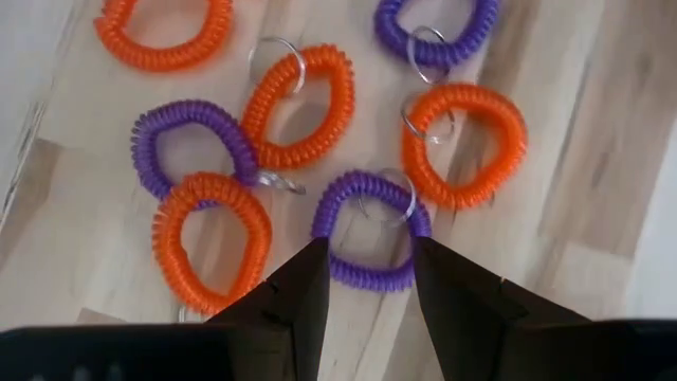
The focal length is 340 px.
Operator: To drag the orange keychain at x=467, y=96 away from the centre of the photo, which way should it be pulled, left or right?
Robot: Right.
Operator: If a card slides sideways across the lens and the orange keychain at x=467, y=96 is still visible after the purple spring keychain at x=358, y=183 is hidden, which side did the card come from, right or left?
Robot: Left.
Operator: With y measured downward from the top of the image, whose center has the higher y number, the purple spring keychain at x=358, y=183 or the orange keychain at x=467, y=96?
Robot: The purple spring keychain.
